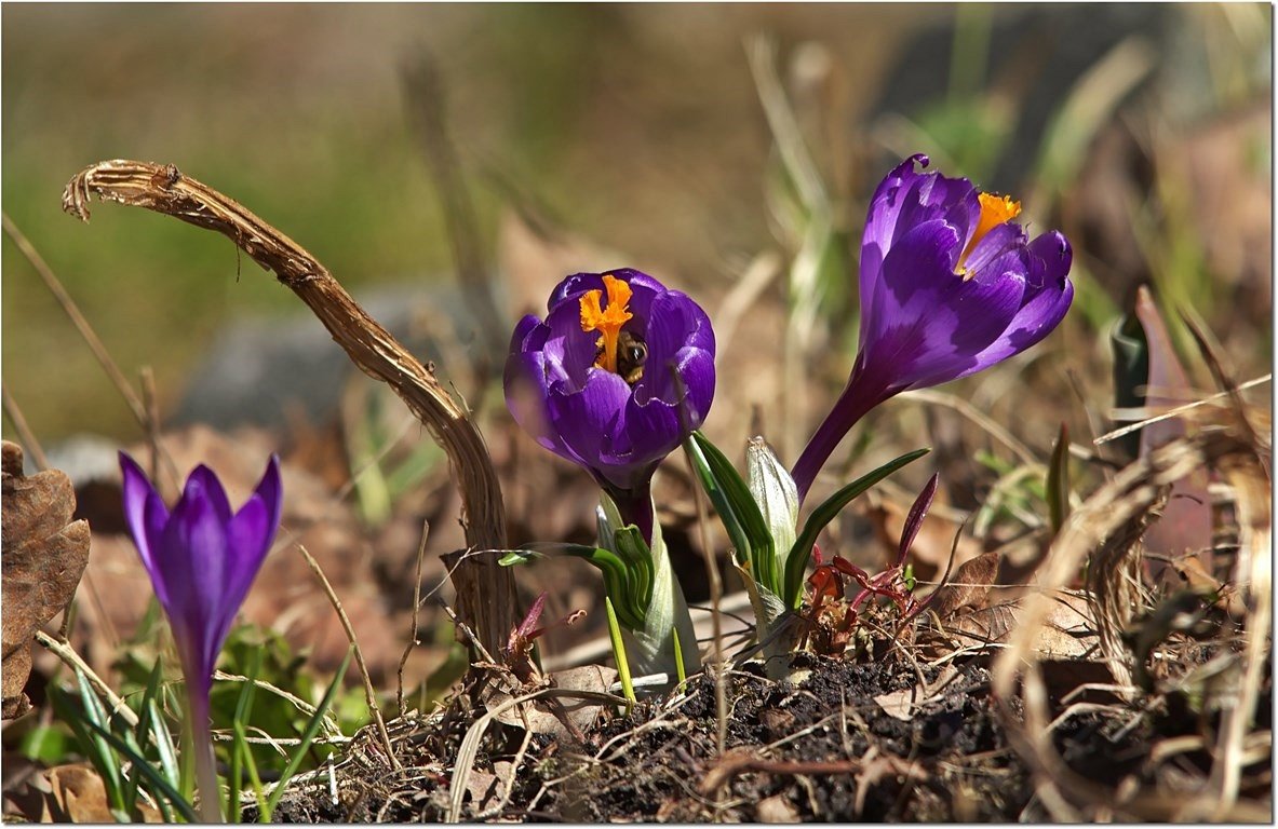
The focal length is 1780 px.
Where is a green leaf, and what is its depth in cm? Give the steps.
Position in the image: (308, 735)
Endpoints: (269, 817), (350, 650)
Size in the image = sqrt((350 - 269)^2 + (817 - 650)^2) = 186 px
Physical size: about 3.5 cm
Distance = focal length * physical size / size in the image = 1780 * 3.5 / 186 = 33.5 cm
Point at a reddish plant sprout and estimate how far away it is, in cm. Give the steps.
Position in the image: (879, 585)
Endpoints: (815, 642), (937, 476)
Size in the image = sqrt((937 - 815)^2 + (642 - 476)^2) = 206 px
Physical size: about 4.0 cm
Distance = focal length * physical size / size in the image = 1780 * 4.0 / 206 = 34.6 cm
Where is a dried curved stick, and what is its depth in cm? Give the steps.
Position in the image: (358, 343)
Endpoints: (124, 160), (515, 612)
Size in the image = sqrt((515 - 124)^2 + (612 - 160)^2) = 598 px
Physical size: about 11.5 cm
Distance = focal length * physical size / size in the image = 1780 * 11.5 / 598 = 34.2 cm
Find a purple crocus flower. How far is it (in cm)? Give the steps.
Position in the image: (202, 575)
Endpoints: (200, 467), (204, 817)
Size in the image = sqrt((204 - 200)^2 + (817 - 467)^2) = 350 px
Physical size: about 6.0 cm
Distance = focal length * physical size / size in the image = 1780 * 6.0 / 350 = 30.5 cm
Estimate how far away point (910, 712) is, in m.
0.328
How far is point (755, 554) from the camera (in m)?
0.346
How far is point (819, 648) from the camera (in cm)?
35.3
